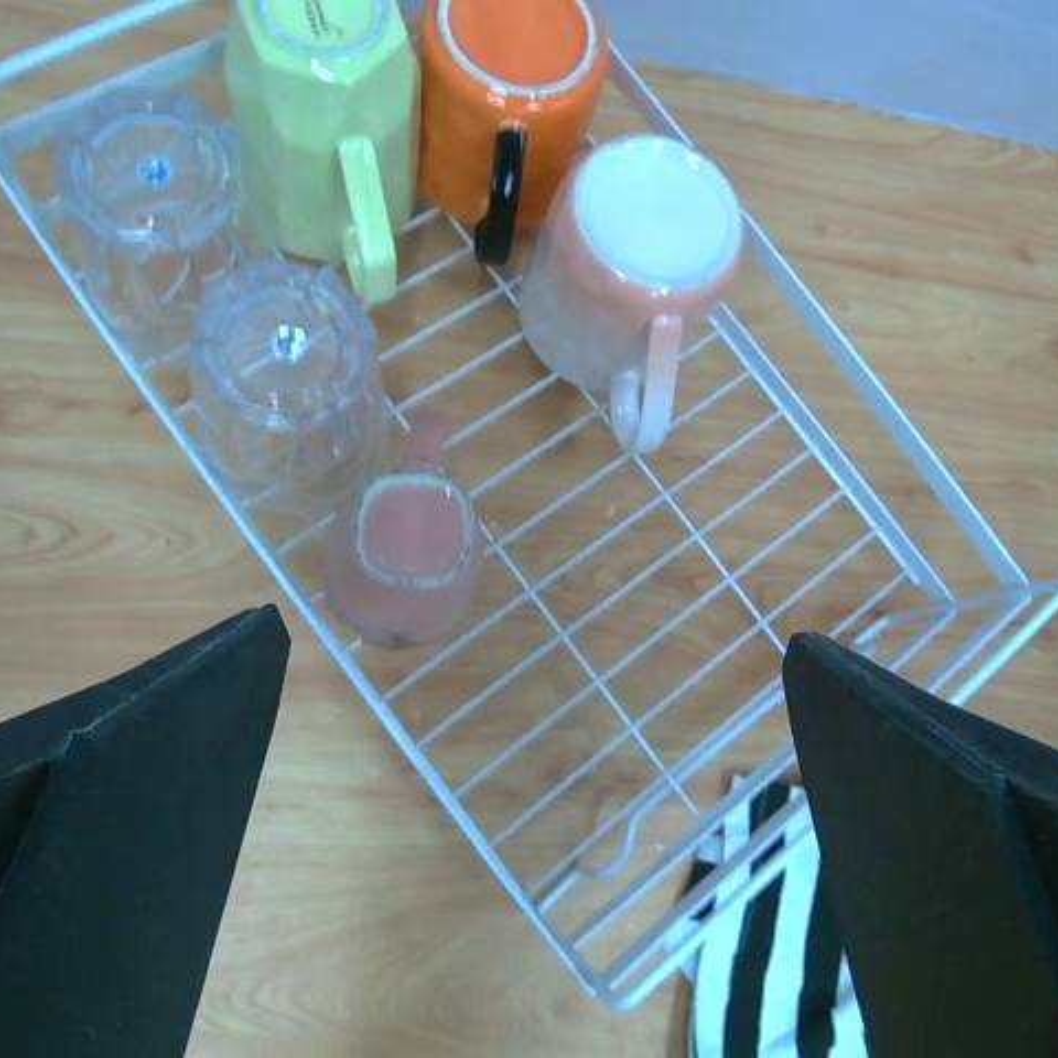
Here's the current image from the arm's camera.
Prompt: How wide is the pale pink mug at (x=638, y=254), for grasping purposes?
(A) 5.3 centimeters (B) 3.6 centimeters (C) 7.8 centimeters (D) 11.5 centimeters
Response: (C)

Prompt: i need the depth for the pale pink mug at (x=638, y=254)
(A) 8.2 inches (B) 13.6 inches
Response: (B)

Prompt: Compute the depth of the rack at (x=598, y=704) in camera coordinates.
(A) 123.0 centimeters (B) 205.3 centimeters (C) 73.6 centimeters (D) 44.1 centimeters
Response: (D)

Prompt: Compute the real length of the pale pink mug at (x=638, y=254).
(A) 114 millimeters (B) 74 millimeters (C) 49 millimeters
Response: (A)

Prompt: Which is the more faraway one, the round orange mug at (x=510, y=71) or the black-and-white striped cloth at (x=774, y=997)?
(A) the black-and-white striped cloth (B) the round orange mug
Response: (A)

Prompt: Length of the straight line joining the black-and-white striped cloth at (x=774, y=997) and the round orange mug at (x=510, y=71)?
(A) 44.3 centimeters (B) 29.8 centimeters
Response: (A)

